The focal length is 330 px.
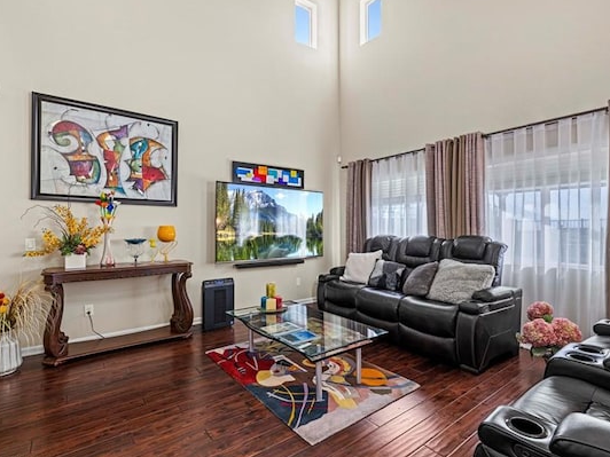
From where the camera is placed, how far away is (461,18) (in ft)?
12.9

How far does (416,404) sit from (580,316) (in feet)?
6.53

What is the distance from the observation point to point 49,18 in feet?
10.5

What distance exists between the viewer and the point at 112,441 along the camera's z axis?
182 cm

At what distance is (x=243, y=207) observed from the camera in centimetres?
428

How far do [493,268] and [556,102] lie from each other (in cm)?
171

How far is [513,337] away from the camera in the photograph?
294cm

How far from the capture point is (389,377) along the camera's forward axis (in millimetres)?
2582

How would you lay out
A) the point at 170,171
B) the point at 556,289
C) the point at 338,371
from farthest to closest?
the point at 170,171 > the point at 556,289 > the point at 338,371

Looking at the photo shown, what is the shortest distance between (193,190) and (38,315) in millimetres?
1960

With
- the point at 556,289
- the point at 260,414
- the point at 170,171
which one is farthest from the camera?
the point at 170,171

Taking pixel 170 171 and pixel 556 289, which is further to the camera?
pixel 170 171

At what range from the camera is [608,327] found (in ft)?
6.55

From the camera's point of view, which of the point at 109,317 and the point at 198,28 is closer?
the point at 109,317

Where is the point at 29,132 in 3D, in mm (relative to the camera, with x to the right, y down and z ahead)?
(-2564, -894, 3088)

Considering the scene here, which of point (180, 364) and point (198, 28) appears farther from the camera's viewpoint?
point (198, 28)

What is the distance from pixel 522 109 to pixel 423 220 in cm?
160

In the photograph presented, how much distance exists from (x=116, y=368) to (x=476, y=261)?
11.3ft

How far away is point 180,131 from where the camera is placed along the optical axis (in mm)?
3968

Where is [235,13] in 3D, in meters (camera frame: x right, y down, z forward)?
(-0.92, -2.87, 4.43)

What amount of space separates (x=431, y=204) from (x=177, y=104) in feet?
10.9

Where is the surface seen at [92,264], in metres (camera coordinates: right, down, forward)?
(-2.15, 0.36, 3.34)

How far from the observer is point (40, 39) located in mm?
3169
